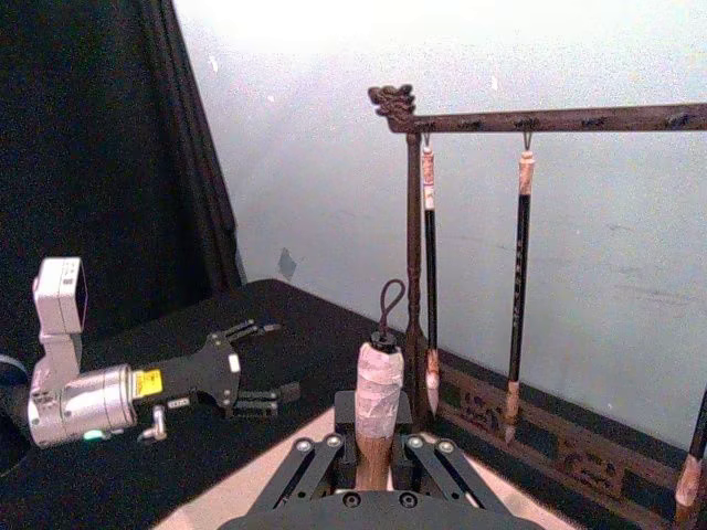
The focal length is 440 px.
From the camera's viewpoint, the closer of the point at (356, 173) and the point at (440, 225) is the point at (440, 225).
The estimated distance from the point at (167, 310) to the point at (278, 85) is 56.1 cm.
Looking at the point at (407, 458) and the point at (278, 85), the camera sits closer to the point at (407, 458).
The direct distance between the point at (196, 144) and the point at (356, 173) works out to 45.7 cm.
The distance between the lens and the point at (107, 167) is 84.2 cm.
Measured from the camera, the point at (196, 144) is 94.1 cm away.
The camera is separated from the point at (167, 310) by 98.2 cm.
